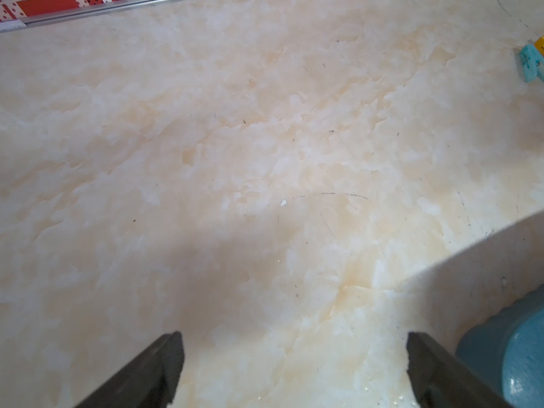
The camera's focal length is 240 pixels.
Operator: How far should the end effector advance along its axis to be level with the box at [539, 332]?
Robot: about 3.1 in
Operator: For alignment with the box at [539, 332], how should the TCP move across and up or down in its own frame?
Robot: 8.5 in right, then 3.8 in down
